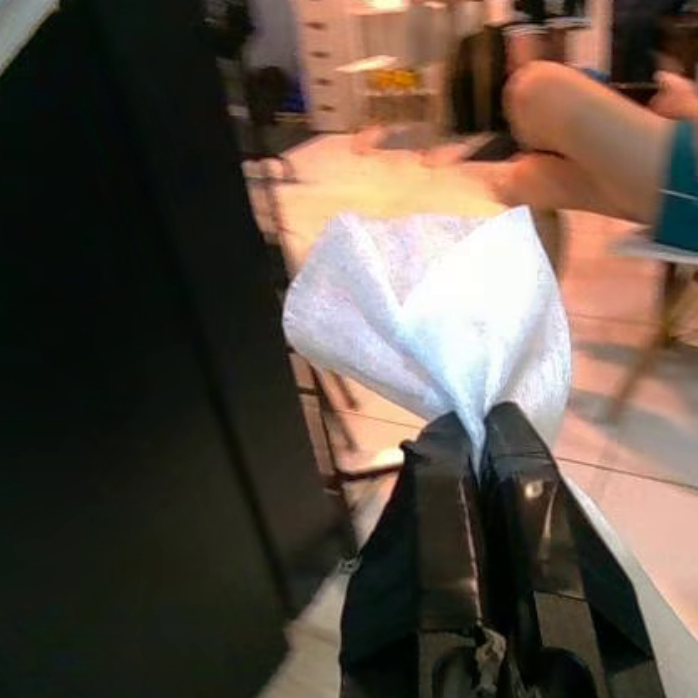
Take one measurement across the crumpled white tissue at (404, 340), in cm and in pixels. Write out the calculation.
Actual span ≈ 4.9 cm
Endpoints: (294, 345), (568, 335)
Span in pixels = sqrt((568 - 294)^2 + (345 - 335)^2) = 274 px
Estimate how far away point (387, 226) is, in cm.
12.2
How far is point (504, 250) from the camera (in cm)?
12.0
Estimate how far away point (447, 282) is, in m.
0.11
